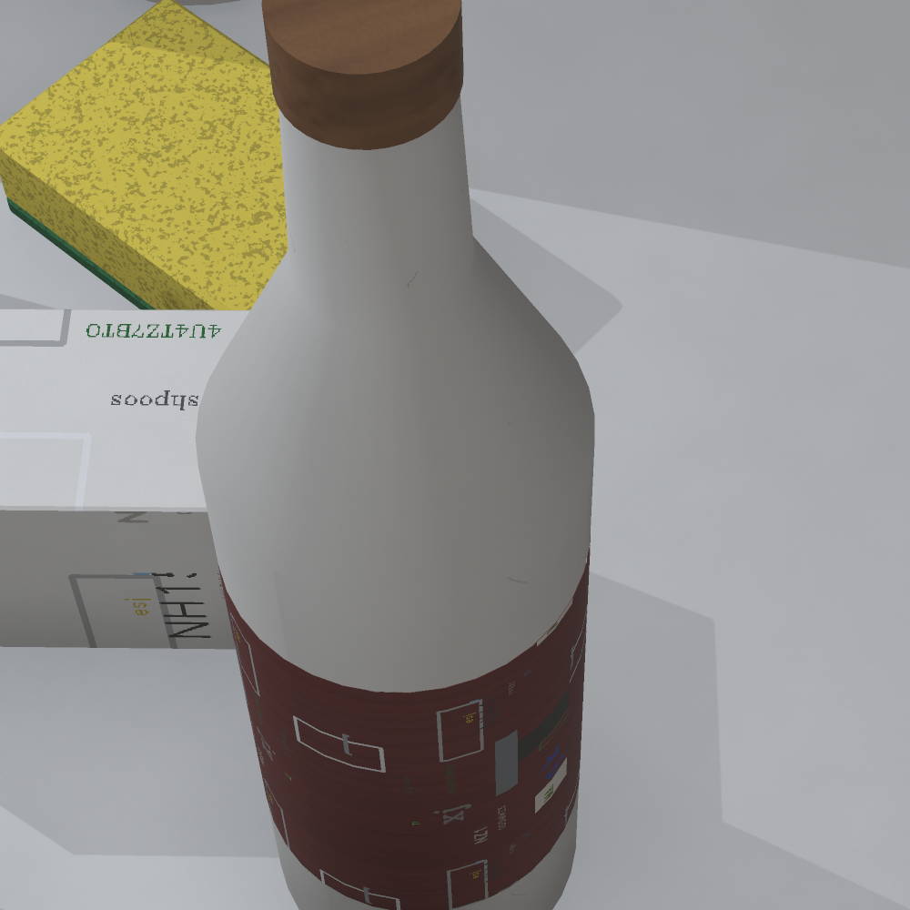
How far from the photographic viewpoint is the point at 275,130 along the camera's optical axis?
0.696 meters

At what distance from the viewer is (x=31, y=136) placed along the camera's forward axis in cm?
69.7

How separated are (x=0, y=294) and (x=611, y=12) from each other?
8.43 inches

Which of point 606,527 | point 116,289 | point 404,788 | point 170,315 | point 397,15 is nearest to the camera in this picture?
point 397,15

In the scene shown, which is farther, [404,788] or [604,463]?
[604,463]

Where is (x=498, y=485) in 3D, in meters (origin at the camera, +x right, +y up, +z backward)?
(0.008, -0.005, -0.429)

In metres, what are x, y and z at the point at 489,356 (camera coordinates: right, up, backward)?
(0.006, 0.017, -0.417)

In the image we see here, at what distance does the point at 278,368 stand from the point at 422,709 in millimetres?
87

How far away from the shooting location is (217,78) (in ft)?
2.321

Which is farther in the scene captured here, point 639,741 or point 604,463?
point 604,463

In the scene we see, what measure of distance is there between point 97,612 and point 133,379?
0.065 metres

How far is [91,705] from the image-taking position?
0.634 meters

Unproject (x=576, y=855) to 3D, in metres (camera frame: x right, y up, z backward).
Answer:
(0.031, -0.101, -0.607)

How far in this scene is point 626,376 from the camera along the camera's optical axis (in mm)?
688

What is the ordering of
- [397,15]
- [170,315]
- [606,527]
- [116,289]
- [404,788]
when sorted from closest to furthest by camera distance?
1. [397,15]
2. [404,788]
3. [170,315]
4. [606,527]
5. [116,289]

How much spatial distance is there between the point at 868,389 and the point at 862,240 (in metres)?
0.054

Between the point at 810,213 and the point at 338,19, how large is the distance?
0.382 m

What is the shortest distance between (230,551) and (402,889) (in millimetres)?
127

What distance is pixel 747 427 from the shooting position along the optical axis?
677mm

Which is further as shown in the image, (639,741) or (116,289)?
(116,289)

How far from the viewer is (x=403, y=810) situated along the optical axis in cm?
51.0

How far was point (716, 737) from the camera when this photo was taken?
2.048 feet

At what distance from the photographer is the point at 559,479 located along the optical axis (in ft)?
1.444
